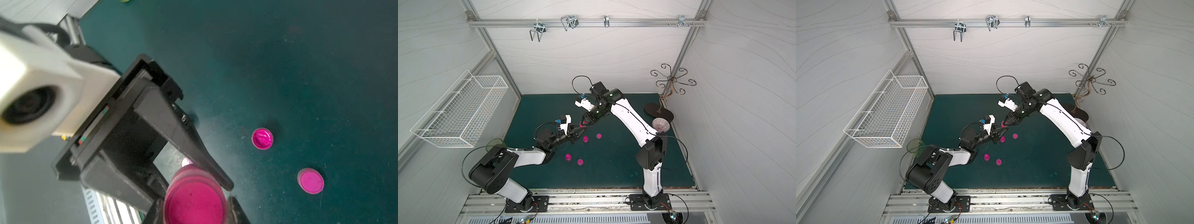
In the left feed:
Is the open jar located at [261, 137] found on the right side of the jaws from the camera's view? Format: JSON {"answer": true}
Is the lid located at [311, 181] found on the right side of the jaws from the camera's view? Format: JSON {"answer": true}
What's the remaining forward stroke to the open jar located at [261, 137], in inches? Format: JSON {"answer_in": 7.1}
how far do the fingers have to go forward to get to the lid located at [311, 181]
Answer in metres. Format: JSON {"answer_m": 0.137}
